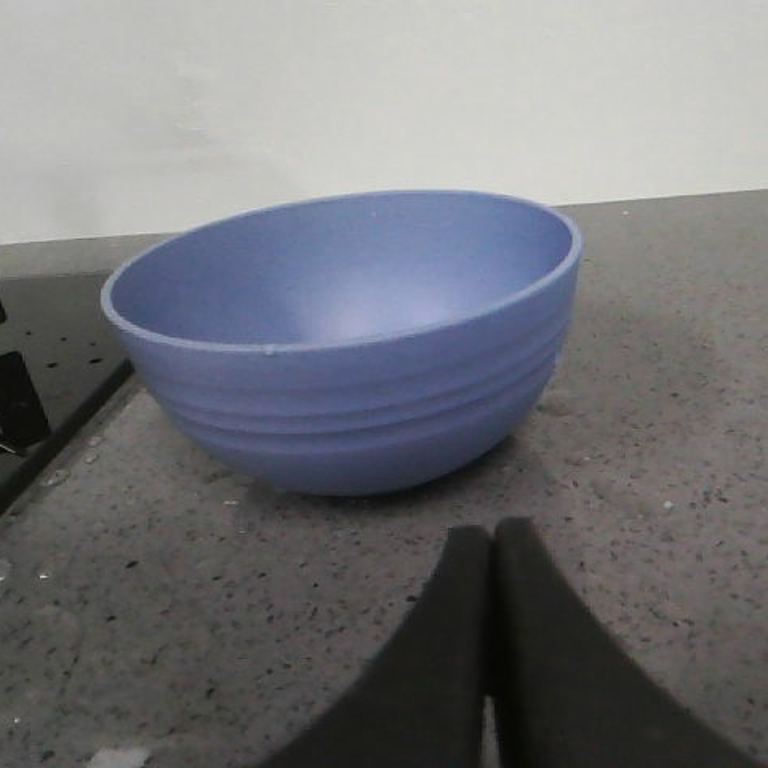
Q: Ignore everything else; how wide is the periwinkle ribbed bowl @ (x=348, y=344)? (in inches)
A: Approx. 4.7 inches
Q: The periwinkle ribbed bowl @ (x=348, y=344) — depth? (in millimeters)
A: Approx. 188 millimeters
